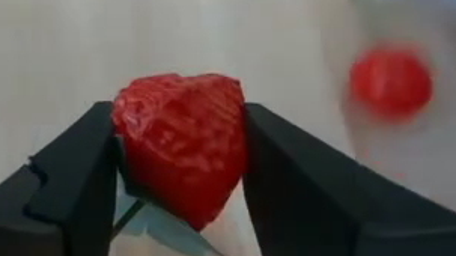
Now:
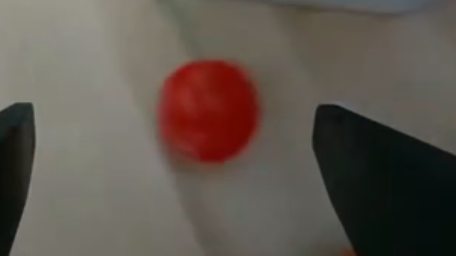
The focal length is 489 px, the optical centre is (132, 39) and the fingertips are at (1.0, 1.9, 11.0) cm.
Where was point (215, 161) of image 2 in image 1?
[391, 124]
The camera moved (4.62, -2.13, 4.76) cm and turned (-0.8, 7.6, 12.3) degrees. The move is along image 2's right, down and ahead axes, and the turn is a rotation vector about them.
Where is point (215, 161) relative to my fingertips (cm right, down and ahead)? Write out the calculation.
Match in image 1: (391, 124)
Lens distortion: small
Corrected for the turn = (391, 124) rotated by (0.8, -7.6, -12.3) degrees = (323, 65)
Shift in x = 323 - 215 = 108 px
Pixels from centre = 323 - 132 = 191 px
Depth = (focal length * move right - pixels from centre * move ahead) / shift = (489 * 4.62 - 191 * 4.76) / 108 = (2259.18 - 909.16) / 108 = 1350.02 / 108 = 12.5 cm
Right of the camera = (x - centre x) * depth / focal length = (215 - 132) * 12.5 / 489 = 2.1 cm
Down from the camera = (y - centre y) * depth / focal length = (161 - 39) * 12.5 / 489 = 3.1 cm
From the fingertips = (right, down, depth) - fingertips = (2.1, 3.1, 12.5) - (1.0, 1.9, 11.0) = (1.1, 1.2, 1.5) cm
Would the fingertips close on that exact spot? maybe
